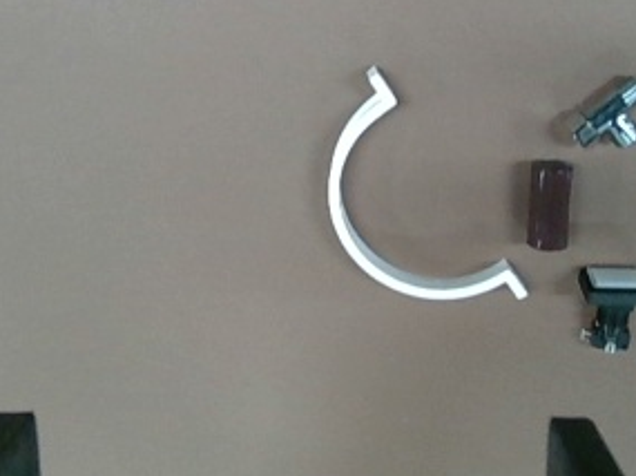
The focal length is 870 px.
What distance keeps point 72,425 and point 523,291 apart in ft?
1.229

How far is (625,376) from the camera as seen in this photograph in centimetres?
67.9

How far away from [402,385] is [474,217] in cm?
14.7

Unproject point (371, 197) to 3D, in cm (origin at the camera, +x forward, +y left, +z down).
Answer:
(64.1, -4.0, -3.1)

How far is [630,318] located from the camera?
2.173 feet

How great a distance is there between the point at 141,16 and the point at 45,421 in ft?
1.109

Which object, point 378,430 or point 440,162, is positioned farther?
point 378,430

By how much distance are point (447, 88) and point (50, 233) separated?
0.318 m

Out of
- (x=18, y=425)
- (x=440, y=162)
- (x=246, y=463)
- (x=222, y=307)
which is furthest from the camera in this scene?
(x=246, y=463)

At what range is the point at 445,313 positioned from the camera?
0.670 meters

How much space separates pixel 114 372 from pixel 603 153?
41.2 cm

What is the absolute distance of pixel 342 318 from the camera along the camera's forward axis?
0.676 meters

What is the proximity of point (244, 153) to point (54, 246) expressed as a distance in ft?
0.542

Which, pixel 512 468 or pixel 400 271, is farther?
pixel 512 468

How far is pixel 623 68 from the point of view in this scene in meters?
0.597

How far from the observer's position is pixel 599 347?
66.0 cm

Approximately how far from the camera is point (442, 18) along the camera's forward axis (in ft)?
1.943

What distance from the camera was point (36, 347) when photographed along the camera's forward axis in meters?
0.700

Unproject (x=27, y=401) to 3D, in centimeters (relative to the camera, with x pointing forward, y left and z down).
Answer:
(71.7, 23.2, 12.9)

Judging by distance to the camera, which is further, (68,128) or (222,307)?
(222,307)

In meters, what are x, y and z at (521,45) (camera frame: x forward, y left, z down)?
(0.596, -0.144, -0.135)

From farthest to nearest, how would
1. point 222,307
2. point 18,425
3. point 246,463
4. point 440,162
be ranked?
point 246,463 → point 222,307 → point 440,162 → point 18,425

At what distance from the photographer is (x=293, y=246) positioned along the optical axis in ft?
2.159
